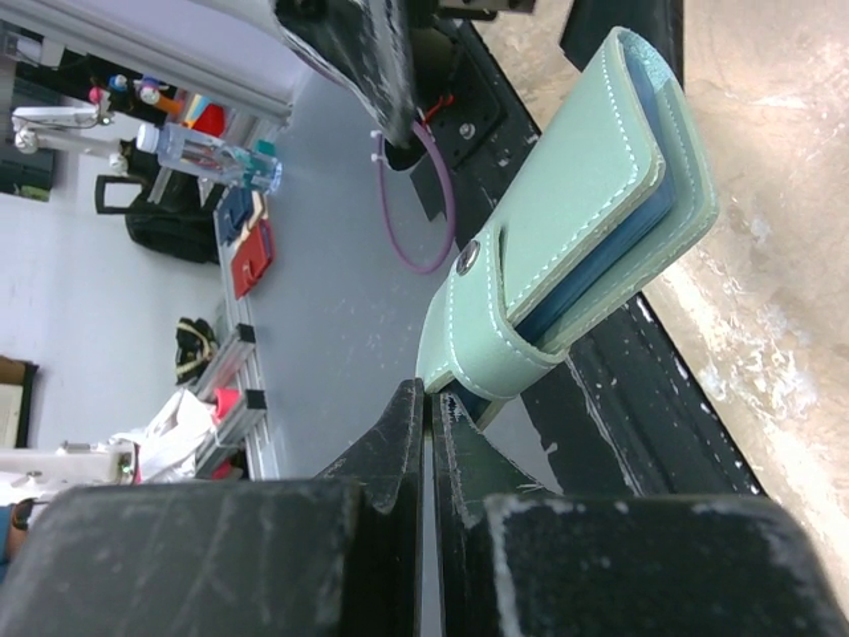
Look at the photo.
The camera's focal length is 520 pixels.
What size is the card holder at 612,198 along its longest edge? Roughly is fine.

Approximately 79 millimetres.

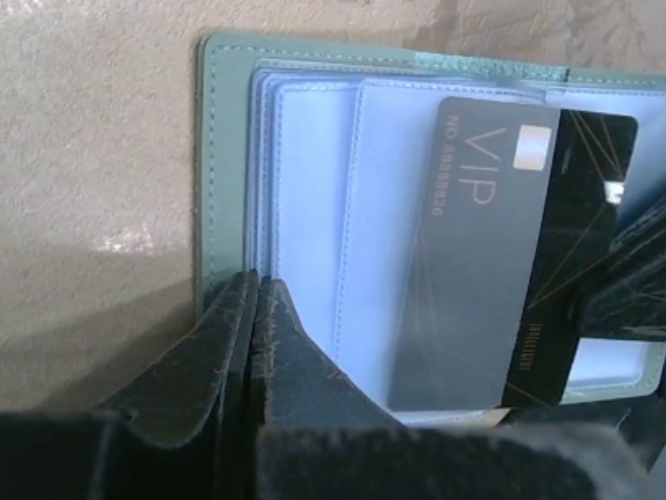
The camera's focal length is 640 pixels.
What size is the black card at 521,196 along its longest edge? Roughly is fine.

Approximately 83 millimetres.

